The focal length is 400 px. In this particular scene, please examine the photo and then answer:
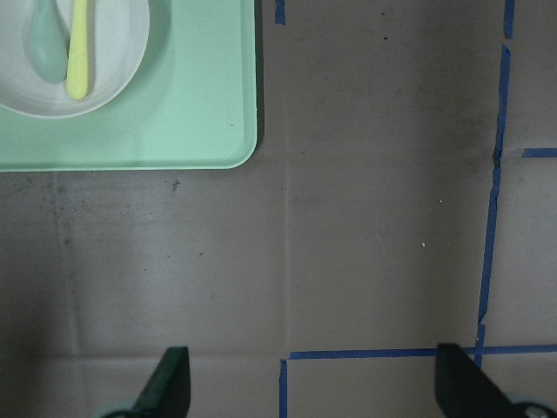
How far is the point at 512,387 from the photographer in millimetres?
498

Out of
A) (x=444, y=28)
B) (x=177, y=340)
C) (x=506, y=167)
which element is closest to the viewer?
(x=444, y=28)

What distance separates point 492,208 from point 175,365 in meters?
0.42

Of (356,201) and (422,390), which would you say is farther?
(422,390)

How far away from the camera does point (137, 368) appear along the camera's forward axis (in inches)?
18.81

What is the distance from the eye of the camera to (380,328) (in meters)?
0.48

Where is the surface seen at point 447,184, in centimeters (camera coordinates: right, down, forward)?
(18.4, -2.9, 44.4)

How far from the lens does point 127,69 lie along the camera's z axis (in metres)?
0.41

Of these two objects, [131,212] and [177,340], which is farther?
[177,340]

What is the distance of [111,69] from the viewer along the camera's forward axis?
41.0 cm

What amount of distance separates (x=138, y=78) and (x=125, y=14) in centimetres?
6.2

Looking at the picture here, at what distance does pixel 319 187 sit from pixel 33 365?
1.290 ft

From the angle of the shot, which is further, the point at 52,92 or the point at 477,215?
the point at 477,215

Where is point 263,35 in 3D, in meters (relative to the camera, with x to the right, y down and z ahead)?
(-0.017, -0.177, 0.408)

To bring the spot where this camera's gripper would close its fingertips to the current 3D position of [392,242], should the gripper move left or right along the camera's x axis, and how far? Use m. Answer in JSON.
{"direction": "right", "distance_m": 0.115}

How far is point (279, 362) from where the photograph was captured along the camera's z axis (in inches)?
18.98

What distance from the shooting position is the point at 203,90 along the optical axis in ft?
1.37

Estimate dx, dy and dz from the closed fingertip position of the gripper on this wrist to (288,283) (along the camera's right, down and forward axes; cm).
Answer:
(-0.2, 2.6, 30.2)

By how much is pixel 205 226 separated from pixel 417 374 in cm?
31.1

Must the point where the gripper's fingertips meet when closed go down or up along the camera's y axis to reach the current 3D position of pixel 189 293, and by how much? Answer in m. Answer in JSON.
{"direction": "down", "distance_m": 0.036}

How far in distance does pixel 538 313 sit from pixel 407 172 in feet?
0.78

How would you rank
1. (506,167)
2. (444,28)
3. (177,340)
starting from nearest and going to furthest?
(444,28)
(506,167)
(177,340)

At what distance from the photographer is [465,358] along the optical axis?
13.0 cm

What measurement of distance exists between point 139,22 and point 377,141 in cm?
27.0

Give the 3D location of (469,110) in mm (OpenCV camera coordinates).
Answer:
(201, -106, 428)

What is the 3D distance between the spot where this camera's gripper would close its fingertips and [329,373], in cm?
35.8

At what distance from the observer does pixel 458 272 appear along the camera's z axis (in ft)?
1.52
